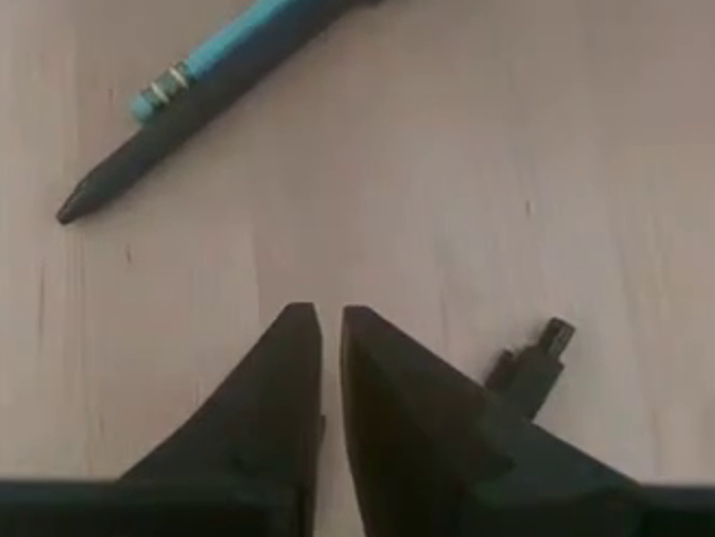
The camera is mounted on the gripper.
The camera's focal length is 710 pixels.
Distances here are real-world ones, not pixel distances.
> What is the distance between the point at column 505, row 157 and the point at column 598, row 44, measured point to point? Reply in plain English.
Going straight from the point at column 505, row 157 to the point at column 598, row 44 covers 0.042 metres.
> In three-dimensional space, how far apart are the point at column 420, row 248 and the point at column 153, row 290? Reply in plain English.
From the point at column 420, row 248 to the point at column 153, row 290 it is 0.071 metres.
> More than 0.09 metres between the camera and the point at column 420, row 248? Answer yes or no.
yes
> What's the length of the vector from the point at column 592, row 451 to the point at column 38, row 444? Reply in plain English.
The segment joining the point at column 592, row 451 and the point at column 38, row 444 has a length of 0.139 metres.
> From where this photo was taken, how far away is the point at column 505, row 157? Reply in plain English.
In this image, the depth of the point at column 505, row 157 is roughly 0.194 metres.
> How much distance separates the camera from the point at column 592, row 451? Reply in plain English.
The distance between the lens and the point at column 592, row 451 is 0.184 metres.
